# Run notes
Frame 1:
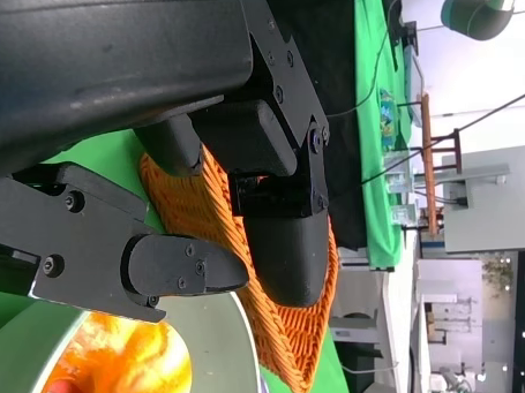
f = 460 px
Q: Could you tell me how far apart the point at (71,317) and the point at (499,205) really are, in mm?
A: roughly 1594 mm
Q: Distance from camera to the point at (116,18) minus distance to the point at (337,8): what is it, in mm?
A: roughly -769 mm
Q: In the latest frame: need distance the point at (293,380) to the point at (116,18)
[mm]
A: roughly 370 mm
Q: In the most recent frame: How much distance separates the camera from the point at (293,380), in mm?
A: roughly 388 mm
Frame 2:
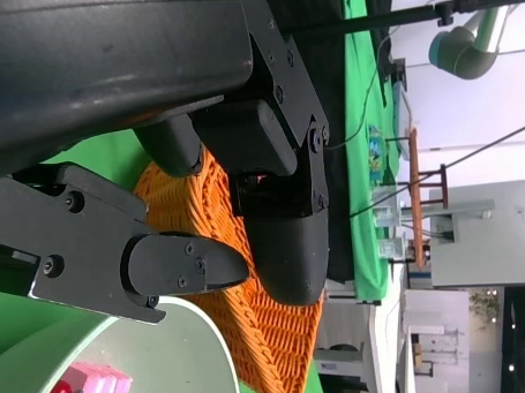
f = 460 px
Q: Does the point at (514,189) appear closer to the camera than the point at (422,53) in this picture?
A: yes
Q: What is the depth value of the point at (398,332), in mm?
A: roughly 1848 mm
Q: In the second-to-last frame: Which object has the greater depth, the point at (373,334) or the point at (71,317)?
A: the point at (373,334)
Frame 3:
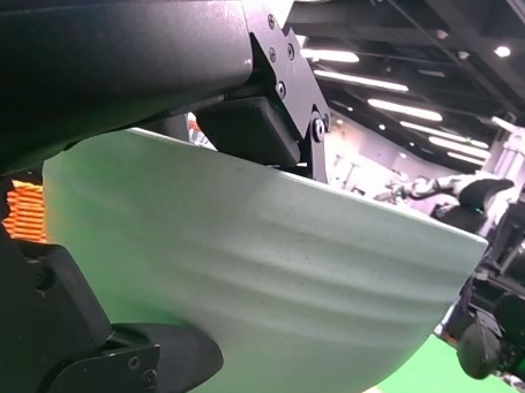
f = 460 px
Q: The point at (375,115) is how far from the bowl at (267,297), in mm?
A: roughly 6531 mm
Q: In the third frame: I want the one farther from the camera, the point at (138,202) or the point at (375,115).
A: the point at (375,115)
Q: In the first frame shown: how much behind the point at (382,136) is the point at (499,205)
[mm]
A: roughly 434 mm
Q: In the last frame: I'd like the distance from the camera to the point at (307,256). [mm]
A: roughly 152 mm
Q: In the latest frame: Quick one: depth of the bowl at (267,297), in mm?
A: roughly 155 mm
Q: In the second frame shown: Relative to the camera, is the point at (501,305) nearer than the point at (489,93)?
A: no
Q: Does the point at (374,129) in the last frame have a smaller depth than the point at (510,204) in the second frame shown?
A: no
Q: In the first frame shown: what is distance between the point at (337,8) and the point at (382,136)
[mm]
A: roughly 338 mm
